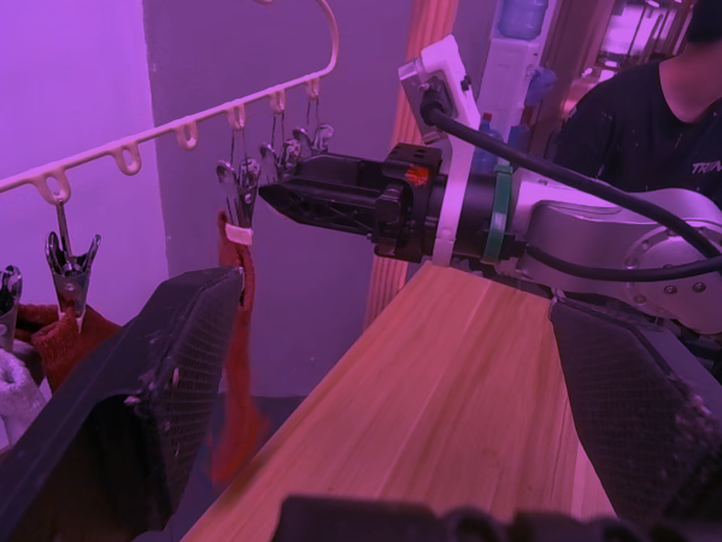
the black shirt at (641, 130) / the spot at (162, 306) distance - 106.8 centimetres.
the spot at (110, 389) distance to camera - 6.0 centimetres.
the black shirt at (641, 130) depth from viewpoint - 92.4 centimetres.
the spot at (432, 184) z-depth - 24.8 centimetres.
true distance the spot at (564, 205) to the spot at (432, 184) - 6.6 centimetres.
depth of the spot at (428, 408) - 42.3 centimetres.
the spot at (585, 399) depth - 9.0 centimetres.
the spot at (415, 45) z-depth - 50.1 centimetres.
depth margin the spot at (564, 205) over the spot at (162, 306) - 15.7 centimetres.
